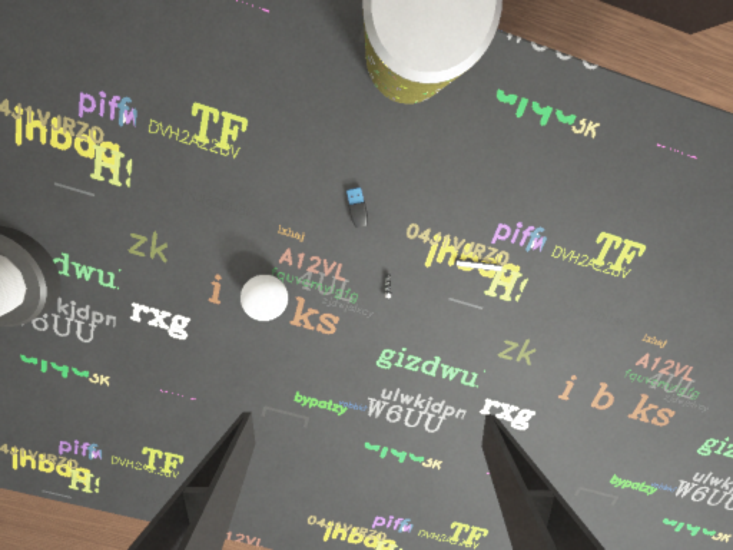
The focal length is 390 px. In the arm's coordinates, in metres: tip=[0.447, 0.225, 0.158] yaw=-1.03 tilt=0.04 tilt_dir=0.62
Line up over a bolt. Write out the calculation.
Bolt: at (387, 287)
Spot straight below the gripper: (370, 241)
Error right in the picture ~ 0.015 m
Error up in the picture ~ -0.041 m
Picture right, in the arm's axes = (cos(yaw), sin(yaw)) = (cos(-1.03), sin(-1.03)) = (0.515, -0.857)
Picture up, in the arm's axes = (-sin(yaw), cos(yaw)) = (0.857, 0.515)
Move = error right * picture right + error up * picture up = 0.015 * (0.515, -0.857) + (-0.041) * (0.857, 0.515) = (-0.027, -0.034) m
Target = tip + move = (0.447, 0.225) + (-0.027, -0.034) = (0.420, 0.191) m
Length of the move = sqrt((-0.027)**2 + (-0.034)**2) = 0.043 m
Lined up already (within 0.02 m)? 0.043 >= 0.02, so no
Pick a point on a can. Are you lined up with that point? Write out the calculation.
Can: at (424, 43)
Spot straight below the gripper: (370, 241)
Error right in the picture ~ 0.026 m
Error up in the picture ~ 0.128 m
Picture right, in the arm's axes = (cos(yaw), sin(yaw)) = (cos(-1.03), sin(-1.03)) = (0.515, -0.857)
Picture up, in the arm's axes = (-sin(yaw), cos(yaw)) = (0.857, 0.515)
Move = error right * picture right + error up * picture up = 0.026 * (0.515, -0.857) + 0.128 * (0.857, 0.515) = (0.123, 0.044) m
Target = tip + move = (0.447, 0.225) + (0.123, 0.044) = (0.570, 0.269) m
Length of the move = sqrt(0.123**2 + 0.044**2) = 0.131 m
Lined up (within 0.02 m)? 0.131 >= 0.02, so no
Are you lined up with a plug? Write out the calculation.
Plug: at (357, 208)
Spot straight below the gripper: (370, 241)
Error right in the picture ~ -0.011 m
Error up in the picture ~ 0.031 m
Picture right, in the arm's axes = (cos(yaw), sin(yaw)) = (cos(-1.03), sin(-1.03)) = (0.515, -0.857)
Picture up, in the arm's axes = (-sin(yaw), cos(yaw)) = (0.857, 0.515)
Move = error right * picture right + error up * picture up = -0.011 * (0.515, -0.857) + 0.031 * (0.857, 0.515) = (0.021, 0.025) m
Target = tip + move = (0.447, 0.225) + (0.021, 0.025) = (0.468, 0.250) m
Length of the move = sqrt(0.021**2 + 0.025**2) = 0.033 m
Lined up (within 0.02 m)? 0.033 >= 0.02, so no
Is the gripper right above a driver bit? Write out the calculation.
Driver bit: at (478, 265)
Spot straight below the gripper: (370, 241)
Error right in the picture ~ 0.096 m
Error up in the picture ~ -0.019 m
Picture right, in the arm's axes = (cos(yaw), sin(yaw)) = (cos(-1.03), sin(-1.03)) = (0.515, -0.857)
Picture up, in the arm's axes = (-sin(yaw), cos(yaw)) = (0.857, 0.515)
Move = error right * picture right + error up * picture up = 0.096 * (0.515, -0.857) + (-0.019) * (0.857, 0.515) = (0.033, -0.092) m
Target = tip + move = (0.447, 0.225) + (0.033, -0.092) = (0.480, 0.133) m
Length of the move = sqrt(0.033**2 + (-0.092)**2) = 0.098 m
Lined up (within 0.02 m)? 0.098 >= 0.02, so no
